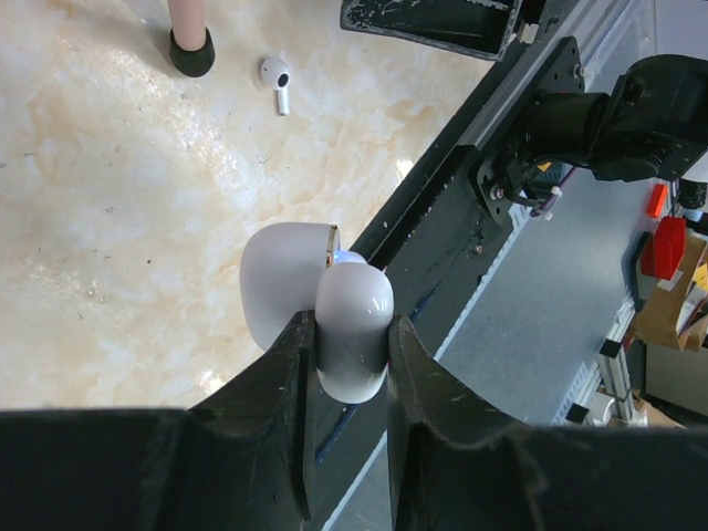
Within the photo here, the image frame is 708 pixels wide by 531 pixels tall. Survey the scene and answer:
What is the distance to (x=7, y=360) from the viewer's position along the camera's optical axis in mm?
209

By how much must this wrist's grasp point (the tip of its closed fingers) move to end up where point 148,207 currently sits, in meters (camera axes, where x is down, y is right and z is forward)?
(-0.048, -0.101, 0.087)

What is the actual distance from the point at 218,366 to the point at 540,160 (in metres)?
0.342

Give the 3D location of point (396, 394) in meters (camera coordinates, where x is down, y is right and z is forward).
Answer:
(0.028, 0.009, 0.105)

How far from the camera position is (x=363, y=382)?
134mm

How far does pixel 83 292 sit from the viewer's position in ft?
0.734

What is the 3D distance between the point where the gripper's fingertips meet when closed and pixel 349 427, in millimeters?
249

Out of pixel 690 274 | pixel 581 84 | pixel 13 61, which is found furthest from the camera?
pixel 690 274

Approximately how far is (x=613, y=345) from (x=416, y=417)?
817mm

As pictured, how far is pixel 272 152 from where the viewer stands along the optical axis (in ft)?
0.909

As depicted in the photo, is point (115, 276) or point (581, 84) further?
point (581, 84)

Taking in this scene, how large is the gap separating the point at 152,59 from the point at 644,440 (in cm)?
24.5

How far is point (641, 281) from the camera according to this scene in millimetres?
824

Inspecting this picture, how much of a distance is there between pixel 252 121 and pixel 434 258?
202mm

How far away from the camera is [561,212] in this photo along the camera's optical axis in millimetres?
553

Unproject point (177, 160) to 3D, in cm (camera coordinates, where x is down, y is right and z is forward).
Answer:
(-5.3, -8.9, 24.0)

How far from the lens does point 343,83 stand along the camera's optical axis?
0.985 feet

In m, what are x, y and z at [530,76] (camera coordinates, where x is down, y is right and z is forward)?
(-0.174, 0.163, 0.439)

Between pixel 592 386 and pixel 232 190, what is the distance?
2.424 ft

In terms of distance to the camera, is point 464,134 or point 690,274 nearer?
point 464,134

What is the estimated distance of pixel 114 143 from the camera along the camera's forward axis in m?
0.218

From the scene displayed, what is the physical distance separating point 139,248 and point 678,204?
3.155 feet

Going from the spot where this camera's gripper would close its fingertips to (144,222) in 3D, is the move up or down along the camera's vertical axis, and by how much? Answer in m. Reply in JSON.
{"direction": "up", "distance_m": 0.041}

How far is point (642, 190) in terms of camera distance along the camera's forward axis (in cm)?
73.0

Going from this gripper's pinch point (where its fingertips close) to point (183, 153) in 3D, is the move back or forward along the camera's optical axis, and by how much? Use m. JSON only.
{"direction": "forward", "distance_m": 0.092}

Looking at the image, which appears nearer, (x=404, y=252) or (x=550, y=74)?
(x=404, y=252)

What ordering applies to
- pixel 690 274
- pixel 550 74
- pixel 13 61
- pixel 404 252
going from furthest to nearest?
pixel 690 274 > pixel 550 74 > pixel 404 252 > pixel 13 61
